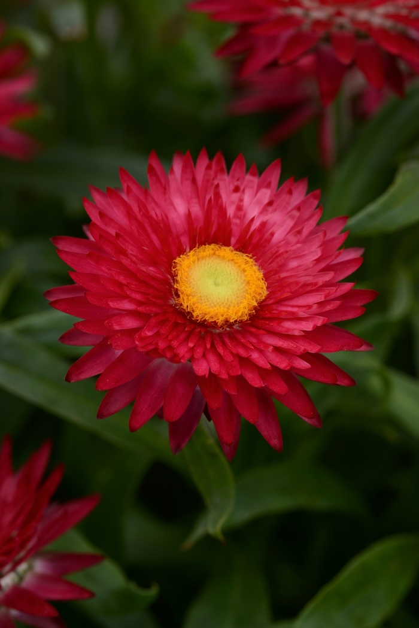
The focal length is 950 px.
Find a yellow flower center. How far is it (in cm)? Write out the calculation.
Location: (218, 284)
Endpoints: (173, 272), (265, 296)
Span in the image = sqrt((265 - 173)**2 + (296 - 272)**2) = 95 px
Real span ~ 1.7 cm
Depth = focal length * real span / span in the image = 950 * 1.7 / 95 = 17.0 cm
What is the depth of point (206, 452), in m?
0.17
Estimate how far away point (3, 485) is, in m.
0.18
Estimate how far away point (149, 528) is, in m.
0.23
